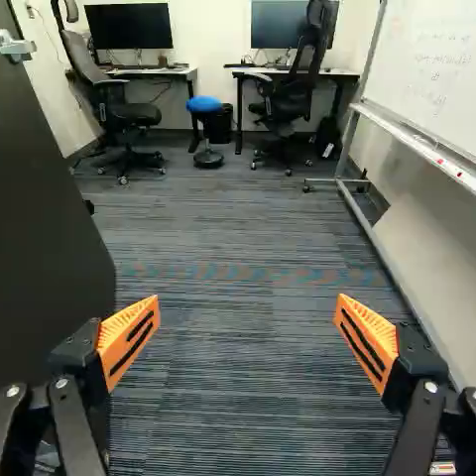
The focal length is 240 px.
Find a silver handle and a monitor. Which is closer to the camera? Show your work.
Silver handle: at (18, 50), depth ≈ 63.2 cm
Monitor: at (119, 25), depth ≈ 228.4 cm
Compare the depths: 63.2 < 228.4
Closer to the camera: silver handle
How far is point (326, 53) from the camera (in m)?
2.56
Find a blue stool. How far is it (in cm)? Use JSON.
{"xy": [203, 108], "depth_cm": 204.7}
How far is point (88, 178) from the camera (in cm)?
223.0
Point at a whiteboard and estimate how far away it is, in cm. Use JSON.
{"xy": [461, 66], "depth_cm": 82.6}
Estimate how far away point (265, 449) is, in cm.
78.7
